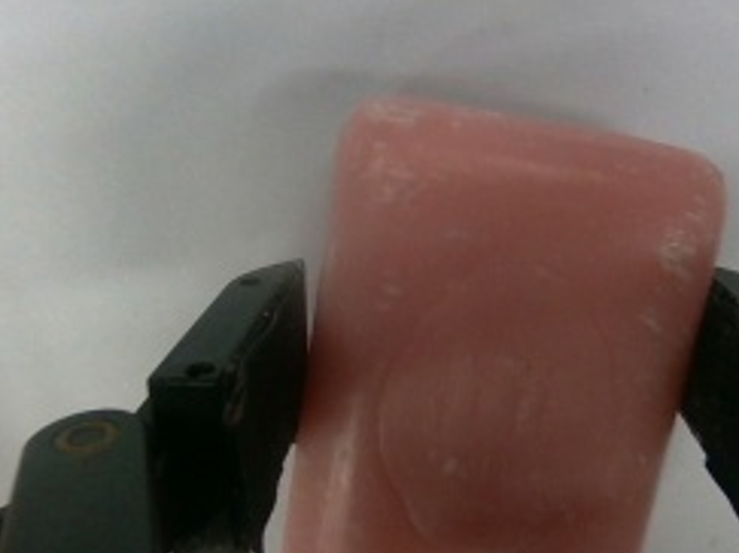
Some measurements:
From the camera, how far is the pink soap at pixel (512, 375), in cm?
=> Roughly 7.7 cm
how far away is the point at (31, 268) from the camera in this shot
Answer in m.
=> Roughly 0.117 m
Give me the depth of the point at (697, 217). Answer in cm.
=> Roughly 7.4 cm
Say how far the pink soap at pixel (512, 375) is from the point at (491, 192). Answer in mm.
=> Roughly 21 mm
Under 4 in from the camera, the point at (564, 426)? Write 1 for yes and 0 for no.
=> 1
